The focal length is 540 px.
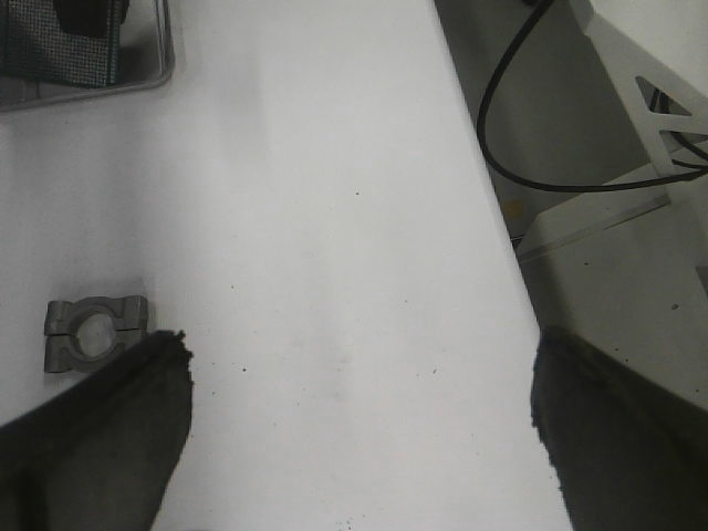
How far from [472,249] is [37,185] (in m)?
0.27

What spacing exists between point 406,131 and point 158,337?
0.886 ft

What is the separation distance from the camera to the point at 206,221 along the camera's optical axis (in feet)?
1.07

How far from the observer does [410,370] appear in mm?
297

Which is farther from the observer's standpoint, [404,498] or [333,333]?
[333,333]

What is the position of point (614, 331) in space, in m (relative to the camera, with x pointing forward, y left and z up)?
(0.627, -0.298, -0.104)

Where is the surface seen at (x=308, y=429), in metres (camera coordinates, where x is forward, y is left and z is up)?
(0.288, 0.025, -0.100)

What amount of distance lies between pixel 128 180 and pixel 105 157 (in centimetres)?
2.3

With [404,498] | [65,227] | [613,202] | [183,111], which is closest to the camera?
[404,498]

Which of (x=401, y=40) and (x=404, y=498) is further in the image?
(x=401, y=40)

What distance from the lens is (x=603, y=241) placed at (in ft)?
2.09

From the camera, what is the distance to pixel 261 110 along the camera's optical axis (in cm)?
35.1

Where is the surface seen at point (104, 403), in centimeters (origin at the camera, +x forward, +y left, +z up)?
(7.8, 3.6, -2.3)

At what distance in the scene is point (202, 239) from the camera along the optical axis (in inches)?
12.69

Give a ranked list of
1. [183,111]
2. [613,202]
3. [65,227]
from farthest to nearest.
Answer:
[613,202] → [183,111] → [65,227]

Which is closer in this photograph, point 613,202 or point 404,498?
point 404,498

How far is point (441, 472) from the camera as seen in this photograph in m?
0.28

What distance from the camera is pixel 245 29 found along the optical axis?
14.66 inches

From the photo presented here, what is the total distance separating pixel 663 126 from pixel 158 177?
342 millimetres

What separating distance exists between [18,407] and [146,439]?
0.26 m

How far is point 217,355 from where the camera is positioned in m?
0.30

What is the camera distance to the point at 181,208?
0.33 m

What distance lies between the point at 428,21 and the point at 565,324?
1.541ft
